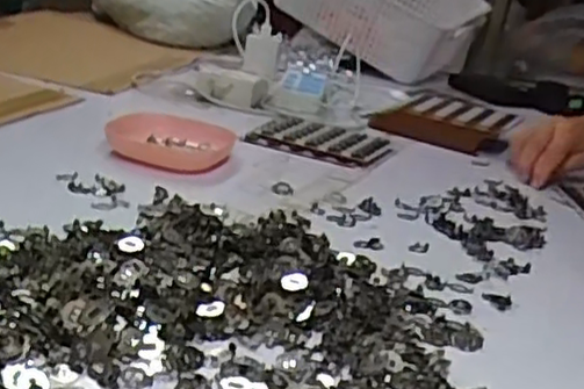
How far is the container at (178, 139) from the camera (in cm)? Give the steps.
Edges: (104, 129), (231, 154)
Actual span ≈ 14.6 cm
Span in the image = sqrt((231 - 104)^2 + (154 - 129)^2) = 129 px
Focal length ≈ 780 px
Depth = focal length * actual span / span in the image = 780 * 14.6 / 129 = 88.3 cm
